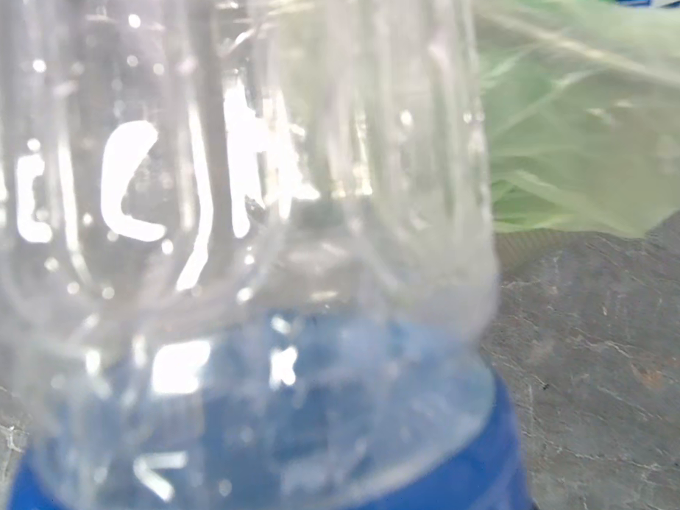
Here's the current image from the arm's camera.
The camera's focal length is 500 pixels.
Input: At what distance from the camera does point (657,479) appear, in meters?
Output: 0.382 m.
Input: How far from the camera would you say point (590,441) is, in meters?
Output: 0.382 m.
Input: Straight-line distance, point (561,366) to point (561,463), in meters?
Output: 0.060 m.
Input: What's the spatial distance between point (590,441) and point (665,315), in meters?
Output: 0.114 m.
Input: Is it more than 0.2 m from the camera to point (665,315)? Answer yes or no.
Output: Yes.
